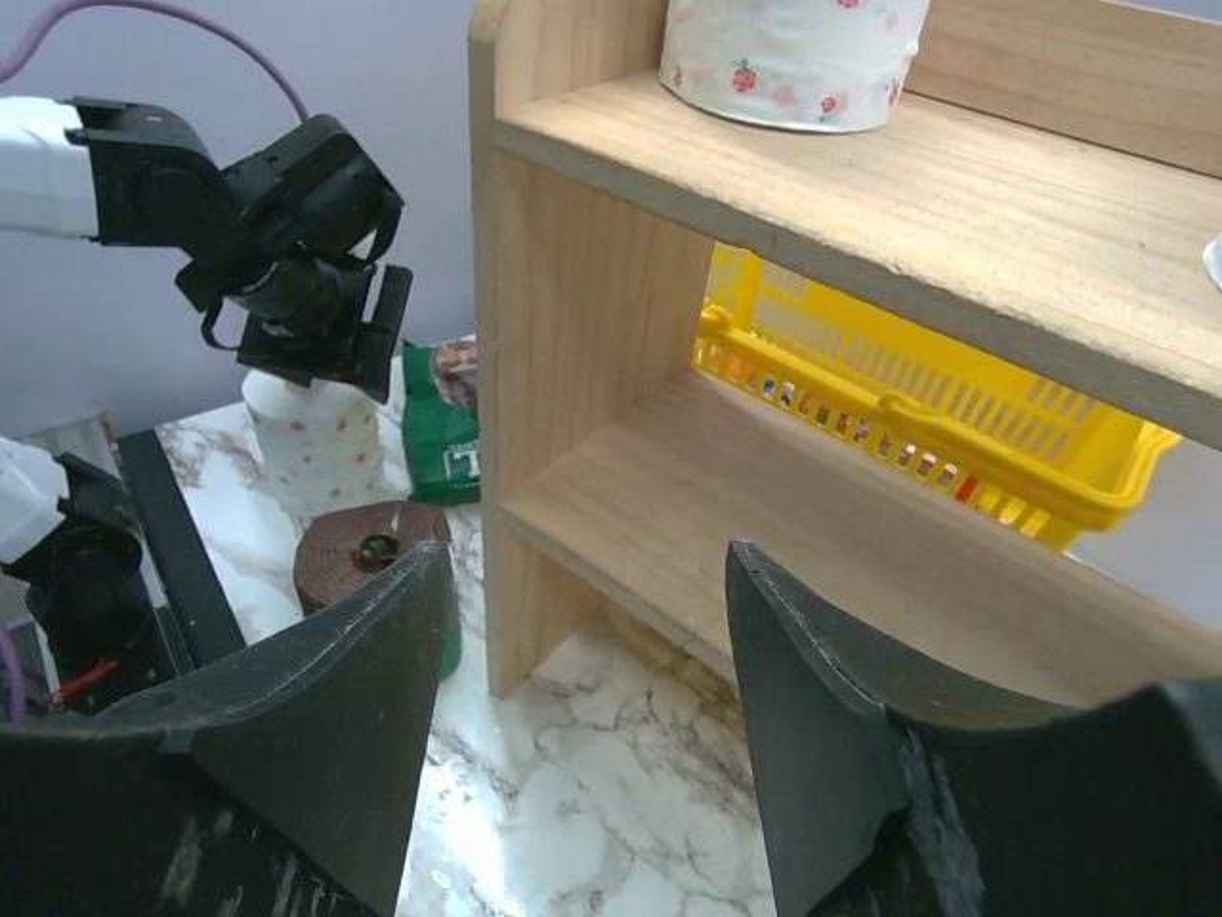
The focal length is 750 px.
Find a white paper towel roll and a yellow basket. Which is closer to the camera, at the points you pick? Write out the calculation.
White paper towel roll: pixel (799, 65), depth ~ 28.5 cm
Yellow basket: pixel (766, 314), depth ~ 87.2 cm
Compare the depths: 28.5 < 87.2
Answer: white paper towel roll
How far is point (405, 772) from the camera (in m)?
0.12
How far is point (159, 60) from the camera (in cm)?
61.7
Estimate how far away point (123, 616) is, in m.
0.55
